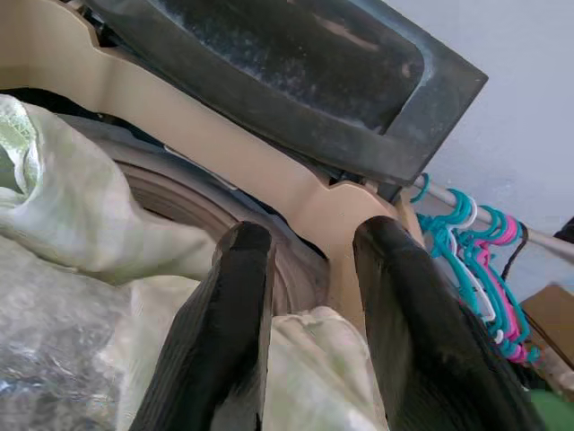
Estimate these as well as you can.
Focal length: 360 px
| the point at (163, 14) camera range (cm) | 36 |
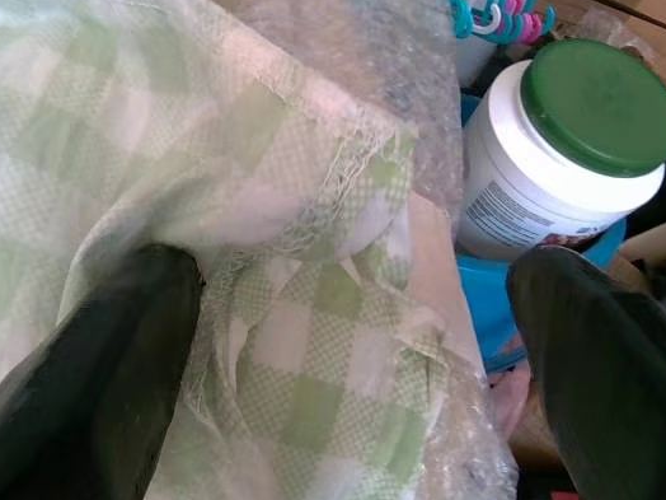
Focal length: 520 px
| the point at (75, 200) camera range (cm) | 9 |
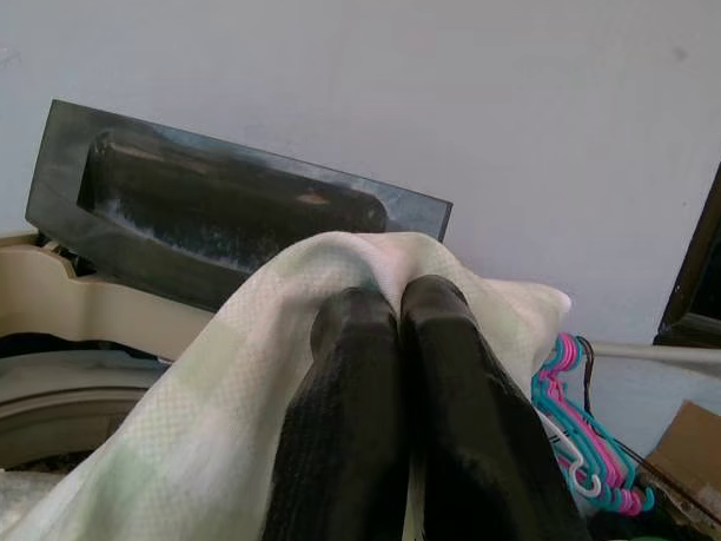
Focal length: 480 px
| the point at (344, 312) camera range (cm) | 8 |
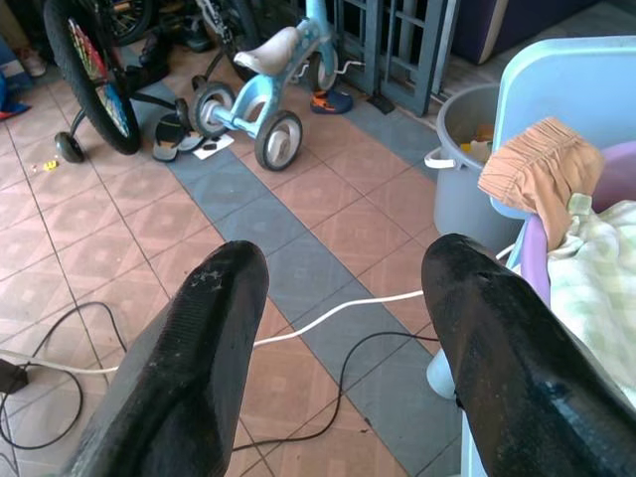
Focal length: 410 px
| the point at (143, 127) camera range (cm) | 133 |
